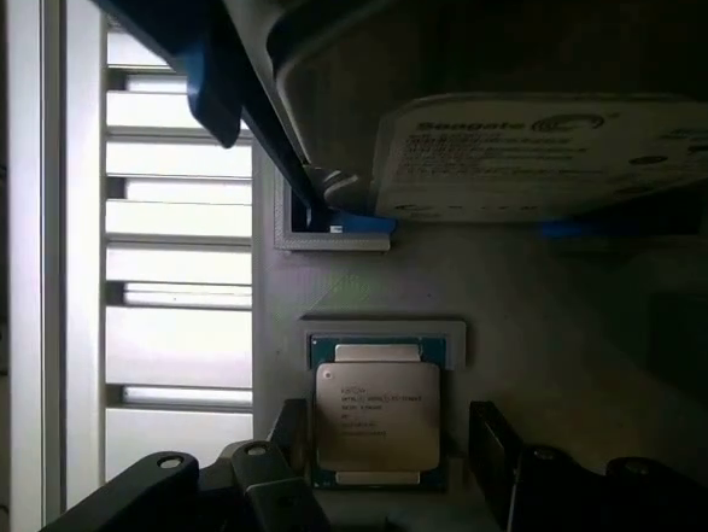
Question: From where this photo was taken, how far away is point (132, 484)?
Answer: 8.4 cm

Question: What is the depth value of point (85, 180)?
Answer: 17.9 cm

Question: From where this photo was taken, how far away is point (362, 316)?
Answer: 17.1 cm

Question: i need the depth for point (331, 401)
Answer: 15.8 cm

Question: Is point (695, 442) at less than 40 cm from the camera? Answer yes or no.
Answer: yes

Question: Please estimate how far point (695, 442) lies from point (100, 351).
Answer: 22.4 cm

